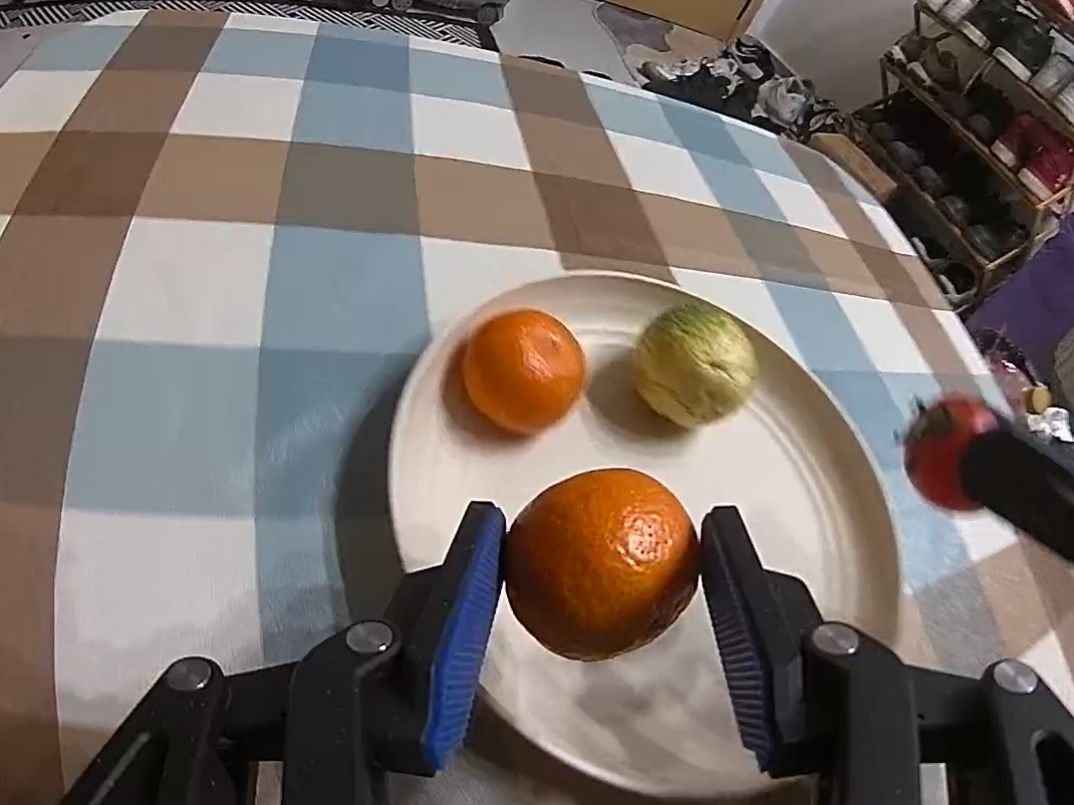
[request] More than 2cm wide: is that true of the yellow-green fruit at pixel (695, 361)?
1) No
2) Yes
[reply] 2)
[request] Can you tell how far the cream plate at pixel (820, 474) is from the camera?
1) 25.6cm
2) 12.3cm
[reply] 1)
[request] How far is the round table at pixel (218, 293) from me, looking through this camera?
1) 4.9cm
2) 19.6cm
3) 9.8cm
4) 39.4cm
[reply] 2)
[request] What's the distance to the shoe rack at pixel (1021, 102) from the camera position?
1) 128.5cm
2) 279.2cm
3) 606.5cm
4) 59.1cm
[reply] 1)
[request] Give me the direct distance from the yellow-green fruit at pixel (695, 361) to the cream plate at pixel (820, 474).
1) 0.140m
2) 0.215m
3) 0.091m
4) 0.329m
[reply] 3)
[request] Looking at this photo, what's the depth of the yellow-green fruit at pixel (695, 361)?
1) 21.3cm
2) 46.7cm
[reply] 1)
